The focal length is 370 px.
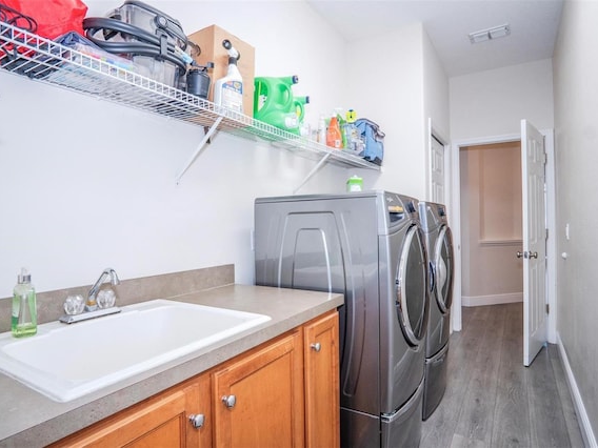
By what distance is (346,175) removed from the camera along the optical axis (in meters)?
3.19

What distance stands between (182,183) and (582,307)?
93.5 inches

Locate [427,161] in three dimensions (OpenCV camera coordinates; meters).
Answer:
(1.06, -0.51, 3.02)

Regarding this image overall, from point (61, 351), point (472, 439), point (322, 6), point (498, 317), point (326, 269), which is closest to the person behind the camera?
point (61, 351)

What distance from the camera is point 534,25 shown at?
3.03 m

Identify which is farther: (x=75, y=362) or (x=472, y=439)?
(x=472, y=439)

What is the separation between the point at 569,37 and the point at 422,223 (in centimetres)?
177

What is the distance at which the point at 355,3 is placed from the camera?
2695 millimetres

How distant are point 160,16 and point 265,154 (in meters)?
1.08

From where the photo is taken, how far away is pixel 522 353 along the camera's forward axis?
3256 millimetres

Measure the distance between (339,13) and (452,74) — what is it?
6.01 ft

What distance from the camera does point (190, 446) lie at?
0.87 metres

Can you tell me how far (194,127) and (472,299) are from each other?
470 centimetres

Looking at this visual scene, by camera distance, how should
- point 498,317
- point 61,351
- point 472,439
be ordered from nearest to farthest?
1. point 61,351
2. point 472,439
3. point 498,317

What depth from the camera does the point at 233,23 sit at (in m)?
1.97

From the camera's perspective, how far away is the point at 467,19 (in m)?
2.94

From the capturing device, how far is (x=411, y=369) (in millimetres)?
1746

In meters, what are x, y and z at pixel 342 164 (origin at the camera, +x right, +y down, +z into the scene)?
(0.35, -0.48, 2.96)

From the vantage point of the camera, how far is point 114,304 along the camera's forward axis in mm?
1321

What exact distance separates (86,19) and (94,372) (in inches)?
41.1

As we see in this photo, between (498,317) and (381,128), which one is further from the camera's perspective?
(498,317)

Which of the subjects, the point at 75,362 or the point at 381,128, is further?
the point at 381,128

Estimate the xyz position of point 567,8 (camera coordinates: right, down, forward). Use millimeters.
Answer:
(1859, -1487, 2542)
